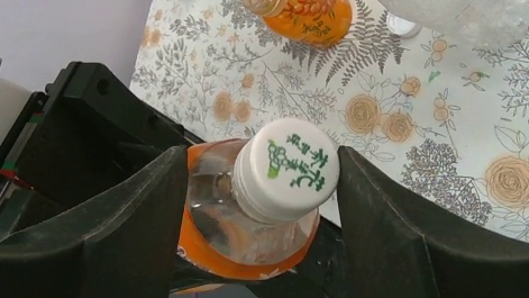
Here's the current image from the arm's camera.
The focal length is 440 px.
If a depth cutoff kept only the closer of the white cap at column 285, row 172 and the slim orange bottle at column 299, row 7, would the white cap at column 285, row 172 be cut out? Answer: no
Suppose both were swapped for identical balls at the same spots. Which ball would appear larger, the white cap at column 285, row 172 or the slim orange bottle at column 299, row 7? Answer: the white cap
